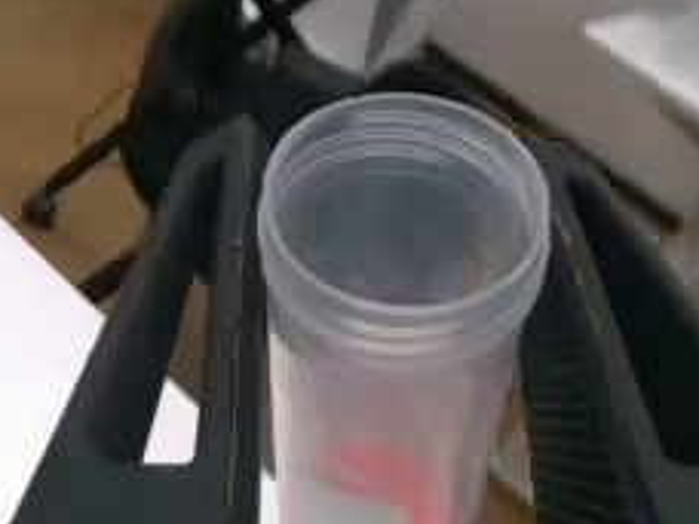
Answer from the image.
### Checking: how far is point <35, 75> from my camera right now (m)?
2.02 meters

### how far between point <651, 44> and point <35, 75>
In m, please.
1.22 meters

### Please report the distance between the lens and point <200, 329>. In m, please.
1.64 meters

### closest to cam between point <145, 32> and point <22, 50>?
Point <22, 50>

### What depth would a depth sensor at the camera report for point <47, 234> (m)?
1.64 meters

### the depth at point <93, 90> (m)?
2.08 meters

